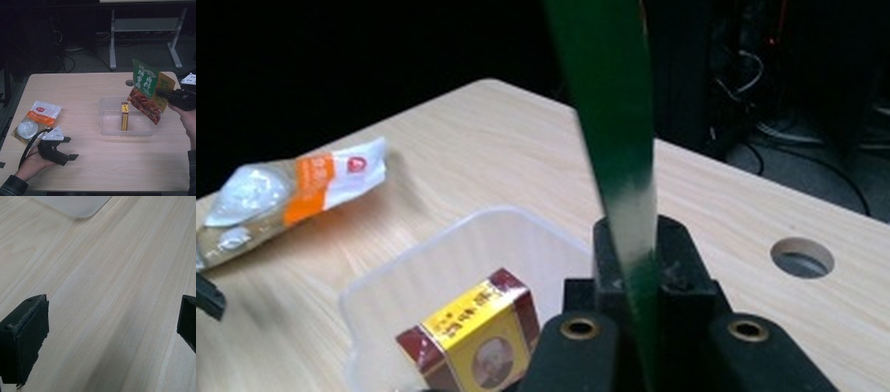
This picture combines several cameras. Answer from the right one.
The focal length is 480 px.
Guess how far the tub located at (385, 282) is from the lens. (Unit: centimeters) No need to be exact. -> Maybe 31cm.
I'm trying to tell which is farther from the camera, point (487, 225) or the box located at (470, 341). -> The more distant is point (487, 225).
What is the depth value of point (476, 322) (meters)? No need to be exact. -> 0.21m, roughly.
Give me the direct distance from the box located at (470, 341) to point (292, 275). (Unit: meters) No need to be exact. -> Approximately 0.31m.
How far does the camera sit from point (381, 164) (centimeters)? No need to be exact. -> Point (381, 164) sits about 53cm away.
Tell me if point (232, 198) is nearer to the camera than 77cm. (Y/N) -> Y
